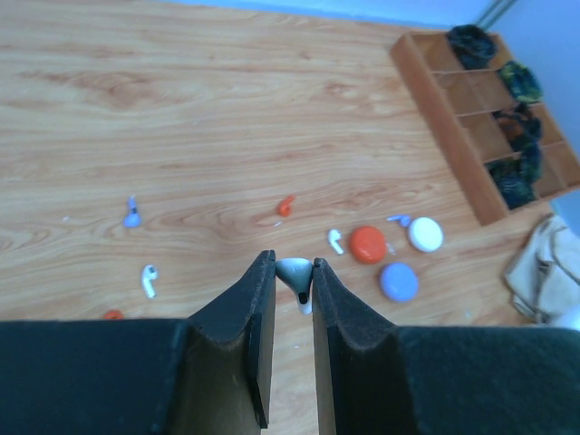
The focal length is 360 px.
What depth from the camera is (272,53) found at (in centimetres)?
53.1

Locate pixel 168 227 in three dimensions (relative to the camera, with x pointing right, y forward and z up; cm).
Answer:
(-13.8, 38.2, -0.7)

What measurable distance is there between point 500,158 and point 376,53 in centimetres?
27.7

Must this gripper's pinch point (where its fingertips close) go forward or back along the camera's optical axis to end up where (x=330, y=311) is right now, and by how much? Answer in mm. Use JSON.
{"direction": "back", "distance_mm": 61}

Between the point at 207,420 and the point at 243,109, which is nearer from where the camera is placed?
the point at 207,420

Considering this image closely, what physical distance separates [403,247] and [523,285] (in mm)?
200

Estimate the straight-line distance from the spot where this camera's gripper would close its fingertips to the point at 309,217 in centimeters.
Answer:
30.1

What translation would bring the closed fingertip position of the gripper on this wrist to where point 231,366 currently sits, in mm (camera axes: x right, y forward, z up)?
(-8, -103, -1)

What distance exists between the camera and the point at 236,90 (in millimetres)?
482

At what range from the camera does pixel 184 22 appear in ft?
1.62

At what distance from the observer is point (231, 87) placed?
481 mm

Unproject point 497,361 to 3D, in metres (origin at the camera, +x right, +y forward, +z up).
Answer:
(0.018, 0.032, -0.013)

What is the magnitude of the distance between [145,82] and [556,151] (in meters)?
0.71

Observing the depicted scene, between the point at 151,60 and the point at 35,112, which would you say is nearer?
the point at 35,112

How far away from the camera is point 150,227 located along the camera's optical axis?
375 millimetres

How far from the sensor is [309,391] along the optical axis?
0.37 meters

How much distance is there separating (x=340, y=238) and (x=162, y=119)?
10.36 inches

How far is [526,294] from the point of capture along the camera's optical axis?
511mm

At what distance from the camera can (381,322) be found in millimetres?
81

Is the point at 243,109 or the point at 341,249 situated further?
the point at 243,109

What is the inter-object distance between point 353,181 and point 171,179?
241mm

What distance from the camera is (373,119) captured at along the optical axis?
21.91 inches

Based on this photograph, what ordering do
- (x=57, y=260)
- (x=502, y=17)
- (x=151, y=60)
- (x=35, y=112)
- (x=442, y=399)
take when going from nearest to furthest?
1. (x=442, y=399)
2. (x=57, y=260)
3. (x=35, y=112)
4. (x=151, y=60)
5. (x=502, y=17)

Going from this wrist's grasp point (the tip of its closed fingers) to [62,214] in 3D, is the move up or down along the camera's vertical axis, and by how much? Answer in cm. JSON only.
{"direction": "up", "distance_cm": 2.5}

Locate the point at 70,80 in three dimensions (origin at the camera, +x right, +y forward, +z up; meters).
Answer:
(-0.260, 0.403, 0.162)

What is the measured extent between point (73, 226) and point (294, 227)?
235 millimetres

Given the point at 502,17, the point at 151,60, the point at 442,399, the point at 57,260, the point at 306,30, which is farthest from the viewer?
the point at 502,17
